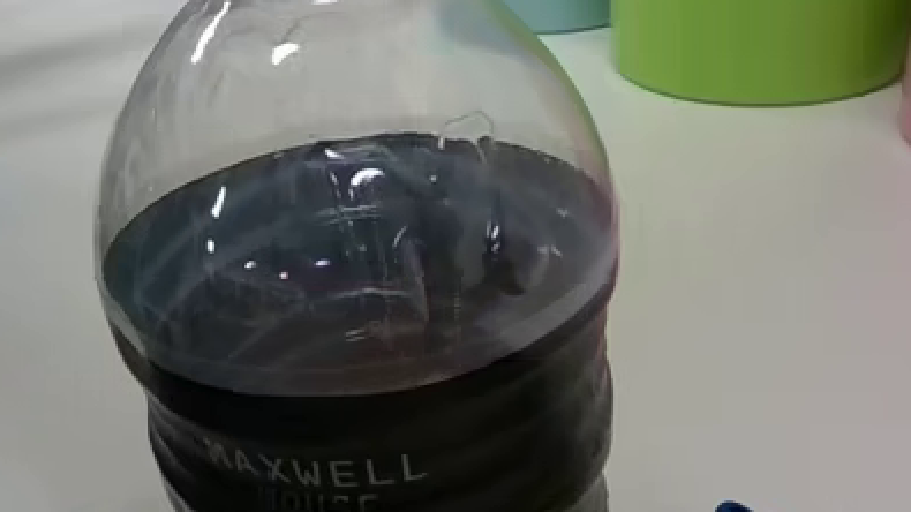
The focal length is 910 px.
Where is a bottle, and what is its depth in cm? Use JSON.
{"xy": [358, 273], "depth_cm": 9.5}
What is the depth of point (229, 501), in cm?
11.1
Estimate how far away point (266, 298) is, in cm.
9.6
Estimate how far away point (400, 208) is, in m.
0.10
